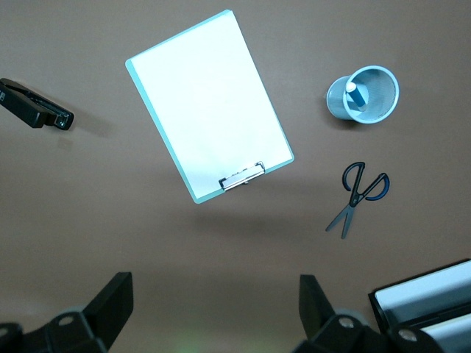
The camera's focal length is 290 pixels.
- Edge to edge, how wide is the clipboard at pixel 199,84? Roughly is fine.
- The clipboard at pixel 199,84: about 22 centimetres.
- In the real world, how long is the clipboard at pixel 199,84? Roughly is fine.
- It comes to about 31 centimetres.
- Depth to the blue marker, please. Roughly is fine.
- Around 52 centimetres.
